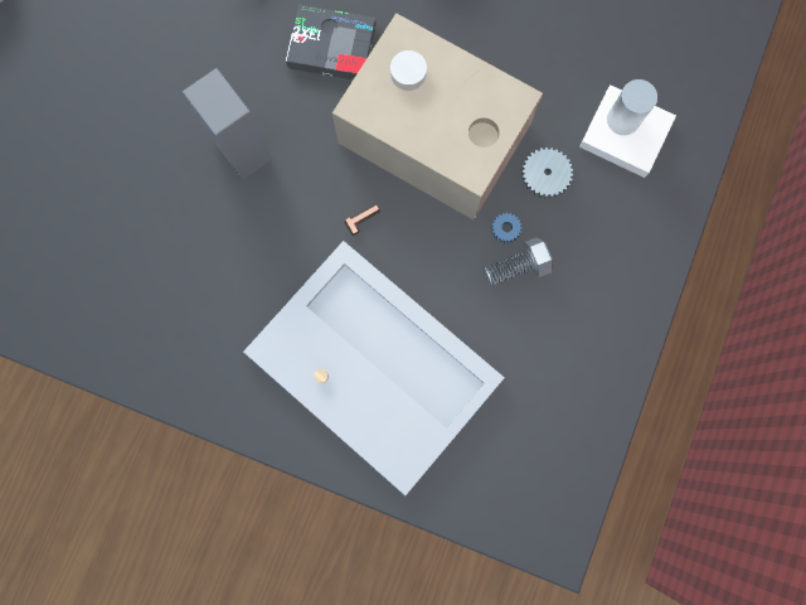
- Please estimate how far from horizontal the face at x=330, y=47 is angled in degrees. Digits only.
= 0
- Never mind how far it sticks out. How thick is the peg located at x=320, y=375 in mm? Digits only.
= 12
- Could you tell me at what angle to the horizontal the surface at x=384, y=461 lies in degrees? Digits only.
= 0
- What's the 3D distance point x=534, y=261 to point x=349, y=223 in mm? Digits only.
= 177
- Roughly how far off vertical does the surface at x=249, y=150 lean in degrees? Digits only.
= 0
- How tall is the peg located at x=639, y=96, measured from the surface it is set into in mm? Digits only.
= 53
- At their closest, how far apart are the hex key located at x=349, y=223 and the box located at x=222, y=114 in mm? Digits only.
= 95
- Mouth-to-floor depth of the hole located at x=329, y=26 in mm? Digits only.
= 4
